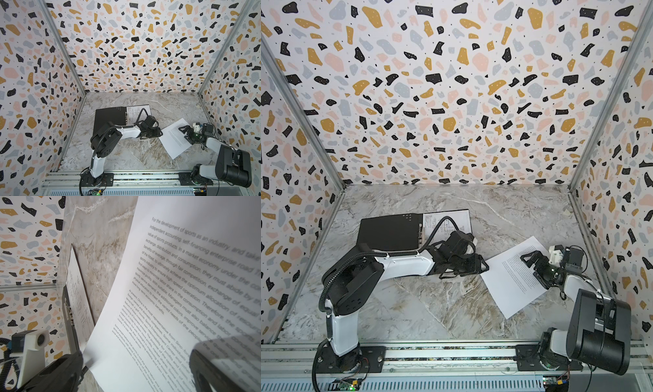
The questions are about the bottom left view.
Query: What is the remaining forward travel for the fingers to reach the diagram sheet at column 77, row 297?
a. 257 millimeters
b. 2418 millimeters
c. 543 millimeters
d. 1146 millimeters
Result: a
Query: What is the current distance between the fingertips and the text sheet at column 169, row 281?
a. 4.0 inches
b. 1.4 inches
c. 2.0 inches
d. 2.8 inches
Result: d
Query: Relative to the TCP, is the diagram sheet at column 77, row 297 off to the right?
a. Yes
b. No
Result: b
